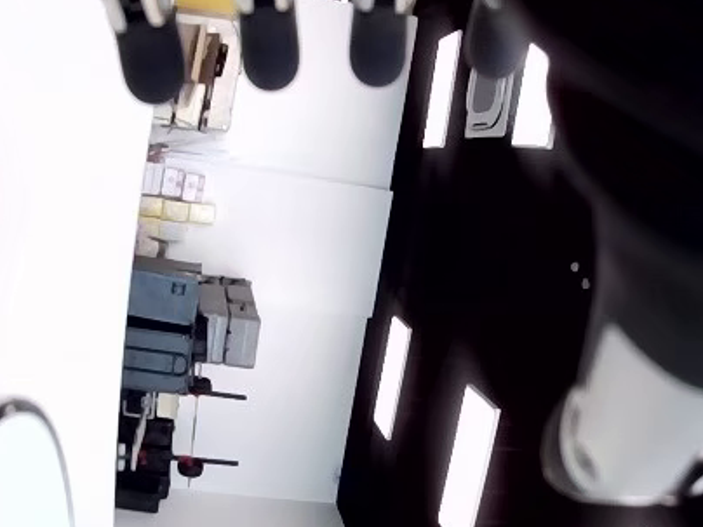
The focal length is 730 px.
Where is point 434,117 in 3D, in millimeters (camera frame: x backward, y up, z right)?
(-4032, 826, 462)

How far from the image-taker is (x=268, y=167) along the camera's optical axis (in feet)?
13.75

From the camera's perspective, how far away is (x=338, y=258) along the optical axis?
4.29 meters

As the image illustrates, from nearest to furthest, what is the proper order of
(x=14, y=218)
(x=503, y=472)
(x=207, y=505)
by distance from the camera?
(x=14, y=218), (x=503, y=472), (x=207, y=505)

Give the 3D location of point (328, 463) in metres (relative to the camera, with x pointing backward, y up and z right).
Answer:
(-4.339, -1.220, -0.147)

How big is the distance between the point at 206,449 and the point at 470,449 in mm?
1841

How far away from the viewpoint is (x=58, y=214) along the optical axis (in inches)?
11.15

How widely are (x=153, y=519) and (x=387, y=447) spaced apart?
136.7 centimetres

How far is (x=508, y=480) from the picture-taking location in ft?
9.27

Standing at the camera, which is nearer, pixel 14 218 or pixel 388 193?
pixel 14 218

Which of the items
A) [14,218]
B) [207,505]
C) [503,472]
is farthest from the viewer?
[207,505]

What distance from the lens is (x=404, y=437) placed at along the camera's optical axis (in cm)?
369.8

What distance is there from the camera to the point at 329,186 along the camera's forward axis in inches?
167.21

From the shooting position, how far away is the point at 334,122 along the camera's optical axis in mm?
4219

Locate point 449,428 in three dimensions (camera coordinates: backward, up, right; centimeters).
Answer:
(-334.7, -77.5, 46.2)

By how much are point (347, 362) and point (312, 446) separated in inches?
21.89

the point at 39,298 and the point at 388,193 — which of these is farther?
the point at 388,193

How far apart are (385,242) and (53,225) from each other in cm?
405.7

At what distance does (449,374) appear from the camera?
3.46 meters

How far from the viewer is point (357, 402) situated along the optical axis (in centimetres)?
432.3

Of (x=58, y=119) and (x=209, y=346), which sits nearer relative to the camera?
(x=58, y=119)

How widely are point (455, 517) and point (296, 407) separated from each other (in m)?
1.45

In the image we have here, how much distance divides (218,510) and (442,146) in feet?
7.95
